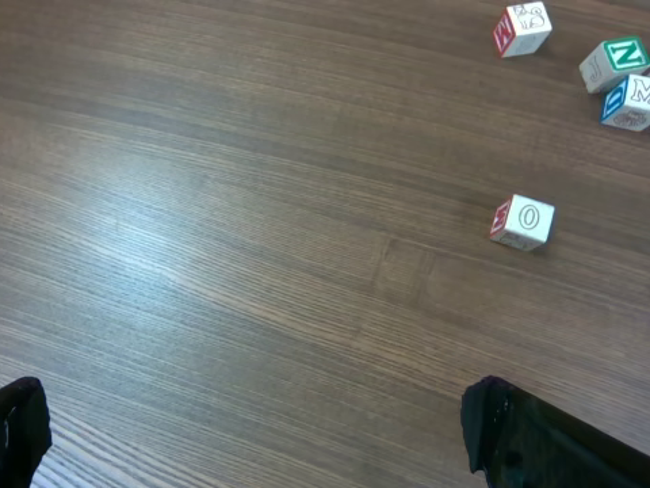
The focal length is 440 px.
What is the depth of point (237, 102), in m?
0.41
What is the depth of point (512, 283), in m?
0.35
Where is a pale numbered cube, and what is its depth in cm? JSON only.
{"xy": [637, 99], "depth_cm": 35.3}
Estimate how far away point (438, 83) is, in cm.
40.3
